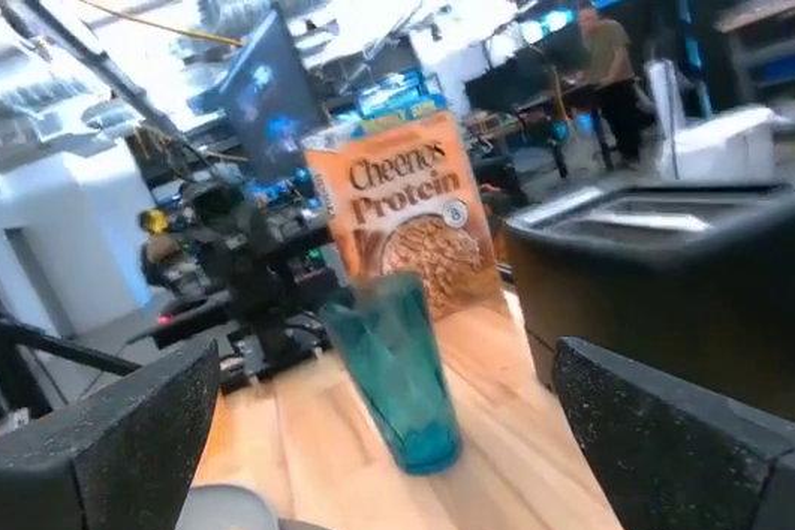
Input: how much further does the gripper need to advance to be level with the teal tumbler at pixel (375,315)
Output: 9.6 inches
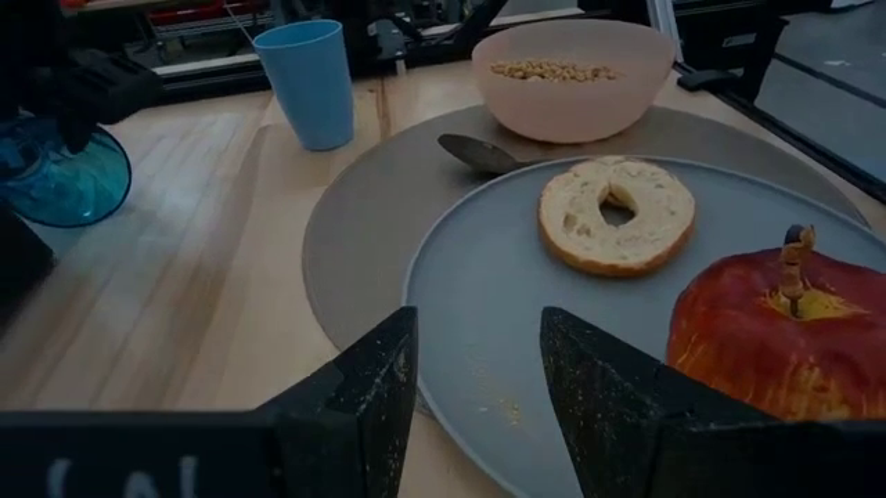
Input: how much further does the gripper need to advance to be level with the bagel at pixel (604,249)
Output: 6.0 inches
